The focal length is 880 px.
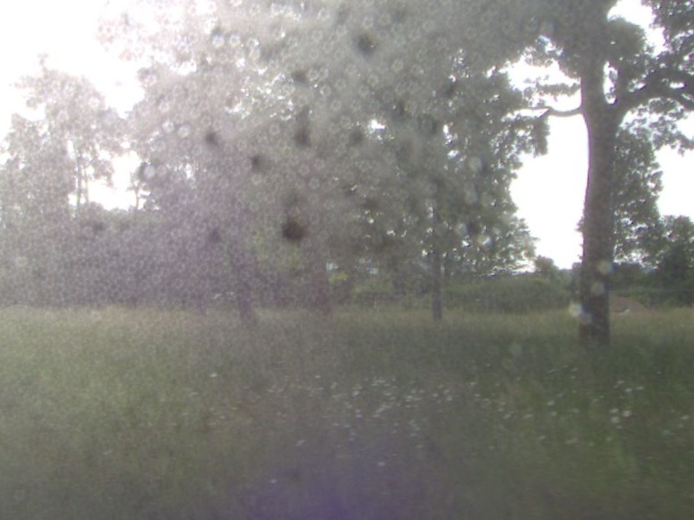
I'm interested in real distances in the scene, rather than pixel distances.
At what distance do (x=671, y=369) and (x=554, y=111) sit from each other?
29.1 ft

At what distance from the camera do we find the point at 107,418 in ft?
21.4

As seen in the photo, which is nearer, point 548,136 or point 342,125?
point 342,125

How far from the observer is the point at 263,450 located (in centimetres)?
548

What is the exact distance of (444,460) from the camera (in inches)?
258

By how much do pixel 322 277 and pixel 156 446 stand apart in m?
31.9

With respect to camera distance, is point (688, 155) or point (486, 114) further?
point (688, 155)

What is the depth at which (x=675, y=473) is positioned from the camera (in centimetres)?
578

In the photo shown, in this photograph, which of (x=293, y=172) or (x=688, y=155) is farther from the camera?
(x=293, y=172)

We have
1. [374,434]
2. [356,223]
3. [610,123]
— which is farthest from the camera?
[356,223]

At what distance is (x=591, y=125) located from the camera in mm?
19907

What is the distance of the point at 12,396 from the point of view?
728 centimetres

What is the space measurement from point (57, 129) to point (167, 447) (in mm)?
61879

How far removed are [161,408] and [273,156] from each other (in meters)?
30.2

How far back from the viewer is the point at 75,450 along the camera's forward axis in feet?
18.5

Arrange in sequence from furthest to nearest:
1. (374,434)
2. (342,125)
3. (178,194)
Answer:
1. (178,194)
2. (342,125)
3. (374,434)

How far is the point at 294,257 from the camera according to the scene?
3787 centimetres

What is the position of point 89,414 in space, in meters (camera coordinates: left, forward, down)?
(1.89, 6.22, 1.08)

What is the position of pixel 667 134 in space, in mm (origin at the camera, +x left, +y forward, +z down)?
(-8150, 24582, -3081)

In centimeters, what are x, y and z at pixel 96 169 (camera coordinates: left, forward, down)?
(2050, 7054, -714)

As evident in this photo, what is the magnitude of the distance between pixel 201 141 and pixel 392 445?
25.0 meters

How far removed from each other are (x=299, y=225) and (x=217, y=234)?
3580mm

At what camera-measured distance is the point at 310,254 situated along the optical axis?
123 ft
